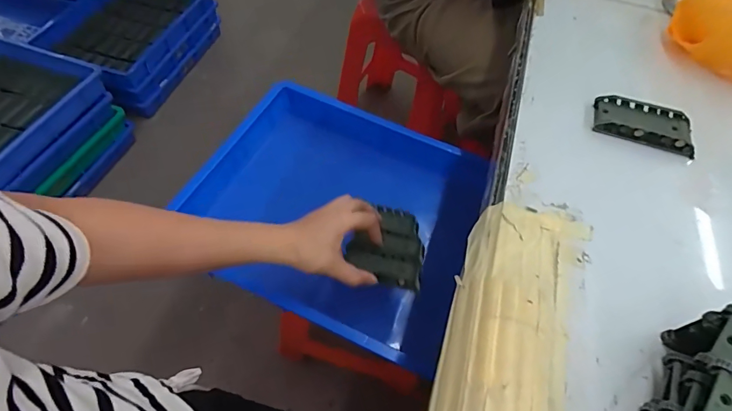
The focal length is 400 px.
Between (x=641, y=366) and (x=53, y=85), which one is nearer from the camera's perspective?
(x=641, y=366)

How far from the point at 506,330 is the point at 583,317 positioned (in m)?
0.066

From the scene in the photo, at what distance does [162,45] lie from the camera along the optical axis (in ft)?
4.214

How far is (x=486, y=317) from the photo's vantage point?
0.945 ft

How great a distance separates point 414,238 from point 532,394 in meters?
0.293

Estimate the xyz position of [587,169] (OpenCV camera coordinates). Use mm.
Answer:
(209, -34, 379)

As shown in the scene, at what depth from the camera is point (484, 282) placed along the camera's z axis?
30.8cm

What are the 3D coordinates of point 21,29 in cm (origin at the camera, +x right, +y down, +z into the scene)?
(-118.7, -60.6, 138.5)

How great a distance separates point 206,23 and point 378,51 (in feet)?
2.227

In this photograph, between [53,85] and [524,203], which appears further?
[53,85]

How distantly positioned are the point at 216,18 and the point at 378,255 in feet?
4.527

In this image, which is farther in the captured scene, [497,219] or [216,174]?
[216,174]

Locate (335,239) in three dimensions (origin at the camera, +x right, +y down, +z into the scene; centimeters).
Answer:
(-3.5, 3.9, 45.5)

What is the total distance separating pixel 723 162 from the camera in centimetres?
38.9

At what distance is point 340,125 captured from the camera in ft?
2.341

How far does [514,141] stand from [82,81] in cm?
112.7

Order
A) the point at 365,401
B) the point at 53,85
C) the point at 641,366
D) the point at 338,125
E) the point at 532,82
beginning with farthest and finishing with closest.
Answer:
the point at 53,85 > the point at 365,401 > the point at 338,125 > the point at 532,82 > the point at 641,366

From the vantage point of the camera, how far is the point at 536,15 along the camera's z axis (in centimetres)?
51.7

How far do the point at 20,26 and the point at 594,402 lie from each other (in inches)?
75.02

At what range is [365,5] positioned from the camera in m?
1.003

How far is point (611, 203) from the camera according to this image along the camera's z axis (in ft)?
1.180

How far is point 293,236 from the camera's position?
0.449 metres

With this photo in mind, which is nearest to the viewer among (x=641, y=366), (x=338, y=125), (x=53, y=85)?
(x=641, y=366)
